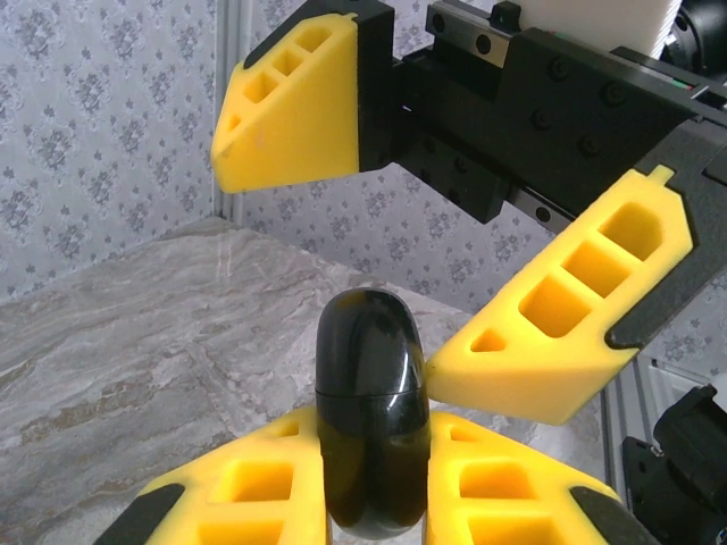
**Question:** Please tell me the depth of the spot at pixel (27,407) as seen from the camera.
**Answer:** 41.7 centimeters

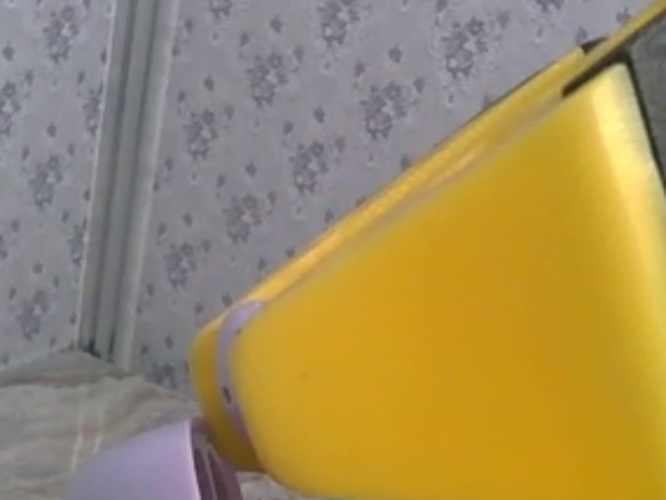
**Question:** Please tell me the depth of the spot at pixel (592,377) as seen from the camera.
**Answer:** 6.1 centimeters

